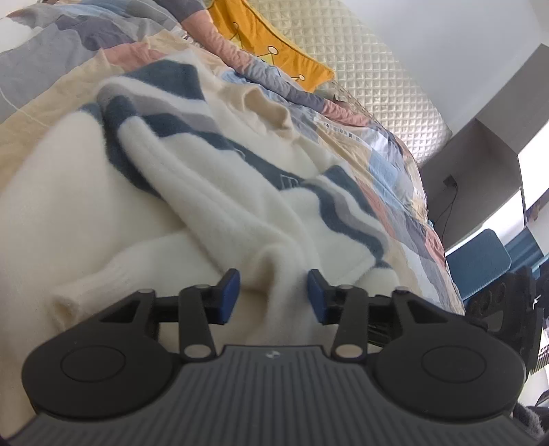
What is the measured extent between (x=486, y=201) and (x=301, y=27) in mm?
1673

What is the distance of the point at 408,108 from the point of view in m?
1.27

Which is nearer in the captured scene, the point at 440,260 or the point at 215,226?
the point at 215,226

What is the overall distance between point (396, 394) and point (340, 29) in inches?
53.87

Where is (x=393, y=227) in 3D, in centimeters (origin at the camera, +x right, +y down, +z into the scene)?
(36.2, 3.7, 72.8)

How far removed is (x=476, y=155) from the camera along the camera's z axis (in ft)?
4.93

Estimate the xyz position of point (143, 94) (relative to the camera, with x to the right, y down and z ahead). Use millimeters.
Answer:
(-151, -139, 243)

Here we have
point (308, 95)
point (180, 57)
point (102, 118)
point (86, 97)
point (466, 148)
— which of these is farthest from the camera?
point (466, 148)

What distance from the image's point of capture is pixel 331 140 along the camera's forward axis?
784 millimetres

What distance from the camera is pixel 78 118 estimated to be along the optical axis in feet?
0.50

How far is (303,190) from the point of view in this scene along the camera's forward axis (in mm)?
342

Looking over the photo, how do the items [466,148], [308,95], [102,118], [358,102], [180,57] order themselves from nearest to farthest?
[102,118] < [180,57] < [308,95] < [358,102] < [466,148]

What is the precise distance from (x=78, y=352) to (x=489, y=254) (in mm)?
1945

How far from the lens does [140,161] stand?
19.2cm

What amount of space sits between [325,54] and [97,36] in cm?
106.8

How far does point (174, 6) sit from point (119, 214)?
71.7 centimetres

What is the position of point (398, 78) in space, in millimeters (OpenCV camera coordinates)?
(679, -755, 1151)

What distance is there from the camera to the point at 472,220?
4.775ft

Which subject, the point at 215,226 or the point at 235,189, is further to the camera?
the point at 235,189

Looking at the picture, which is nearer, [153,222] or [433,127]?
[153,222]

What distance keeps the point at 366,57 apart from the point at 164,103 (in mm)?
1222

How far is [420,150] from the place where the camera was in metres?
1.46

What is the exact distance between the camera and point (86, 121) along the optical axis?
0.16 m
